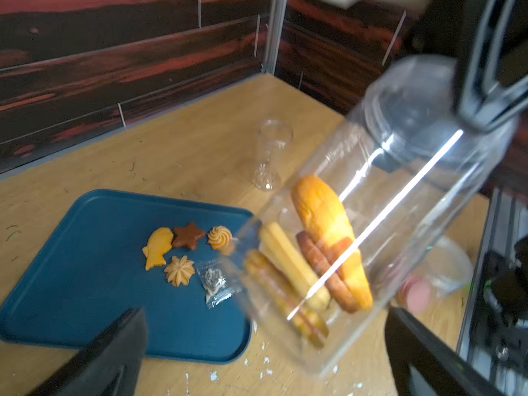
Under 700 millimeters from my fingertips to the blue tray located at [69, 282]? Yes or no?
yes
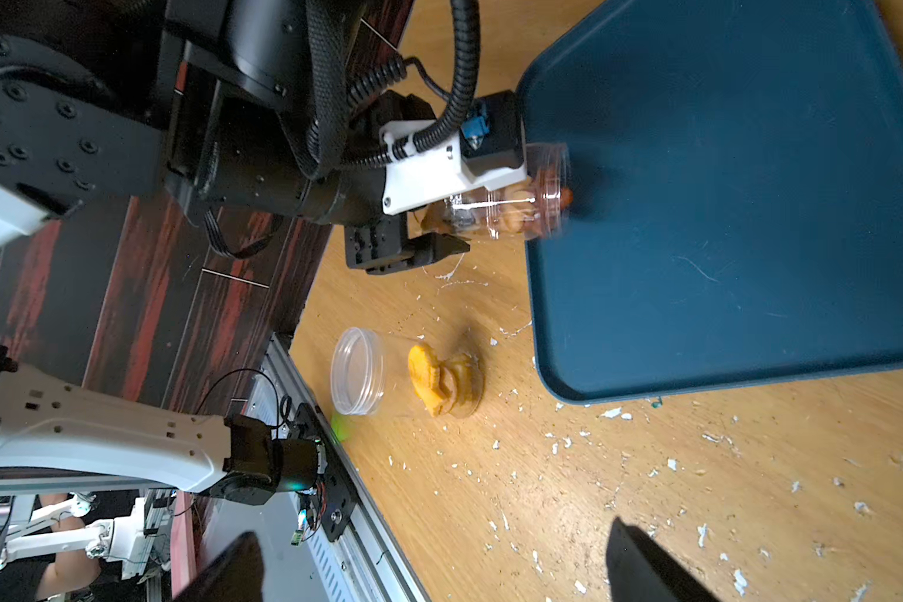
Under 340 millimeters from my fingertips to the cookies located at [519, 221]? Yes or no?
yes
